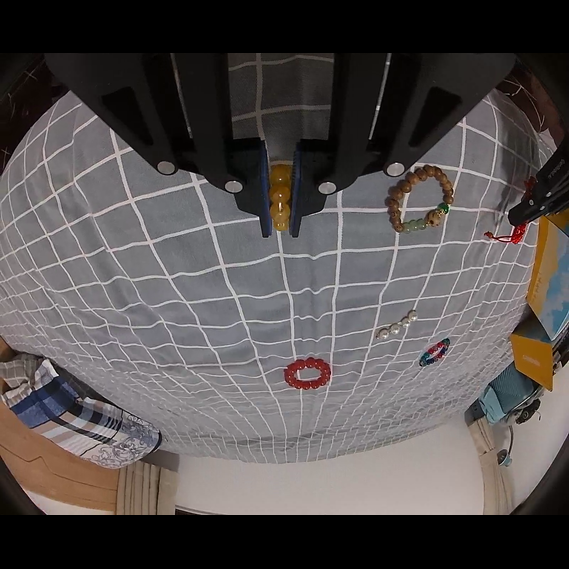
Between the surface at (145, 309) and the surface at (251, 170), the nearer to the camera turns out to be the surface at (251, 170).
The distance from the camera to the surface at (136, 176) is 111 mm.
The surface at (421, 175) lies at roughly 108 mm from the camera.
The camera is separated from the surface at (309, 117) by 99 mm.
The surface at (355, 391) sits 364 mm from the camera.
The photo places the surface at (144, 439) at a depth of 563 mm.
